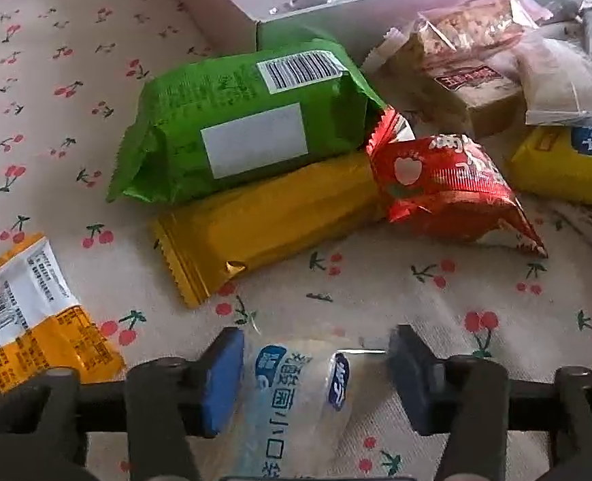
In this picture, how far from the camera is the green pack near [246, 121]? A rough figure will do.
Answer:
The image puts the green pack near [246, 121] at a depth of 7 inches.
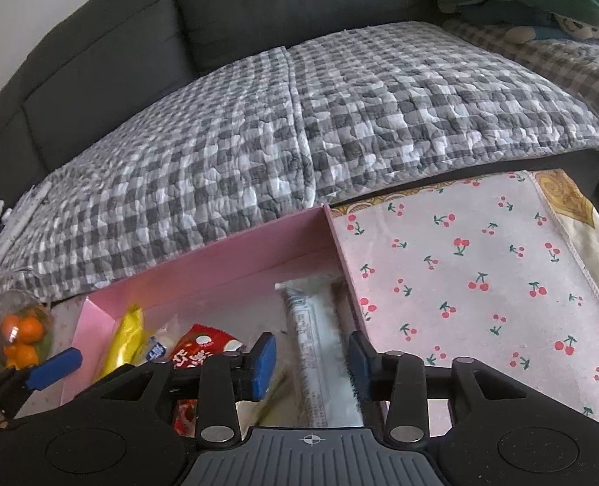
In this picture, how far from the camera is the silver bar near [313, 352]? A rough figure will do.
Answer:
The image puts the silver bar near [313, 352] at a depth of 6 inches.
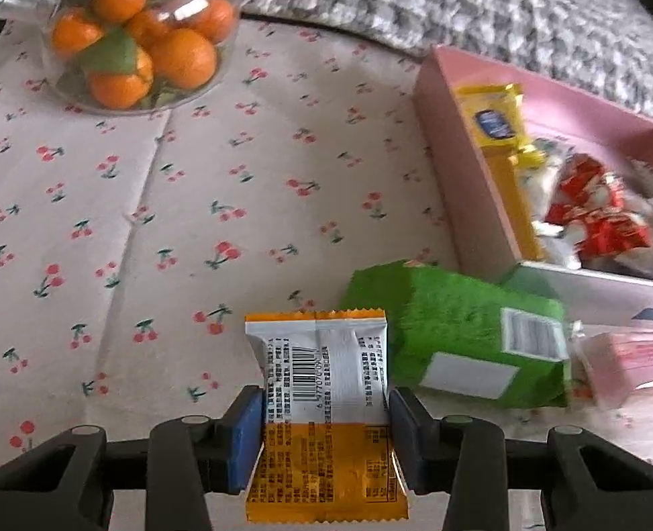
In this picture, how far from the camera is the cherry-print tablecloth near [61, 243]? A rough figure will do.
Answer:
The image puts the cherry-print tablecloth near [61, 243] at a depth of 9 inches.
